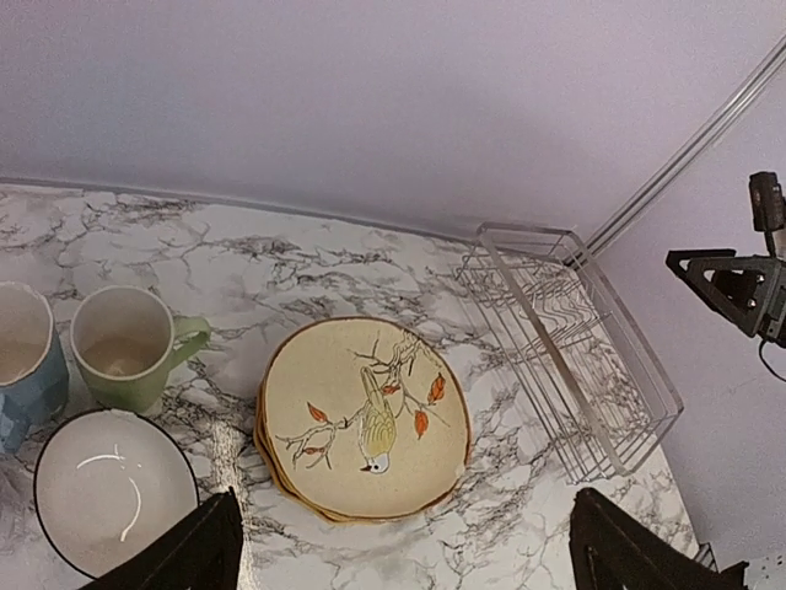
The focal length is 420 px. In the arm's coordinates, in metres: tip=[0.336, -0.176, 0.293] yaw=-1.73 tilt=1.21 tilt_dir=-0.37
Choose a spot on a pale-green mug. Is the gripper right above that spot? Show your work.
Pale-green mug: at (129, 341)
Where the gripper would land: (240, 566)
Error right in the image ≈ -0.140 m
Error up in the image ≈ 0.160 m
Image right, in the arm's axes = (cos(yaw), sin(yaw)) = (cos(-1.73), sin(-1.73)) = (-0.159, -0.987)
Image up, in the arm's axes = (-sin(yaw), cos(yaw)) = (0.987, -0.159)
Move = error right × image right + error up × image up = -0.140 × (-0.159, -0.987) + 0.160 × (0.987, -0.159) = (0.180, 0.113) m
Target = tip + move = (0.336, -0.176) + (0.180, 0.113) = (0.516, -0.063) m
Distance to move = √(0.180² + 0.113²) = 0.213 m
Lined up (within 0.02 m)? 0.213 ≥ 0.02, so no
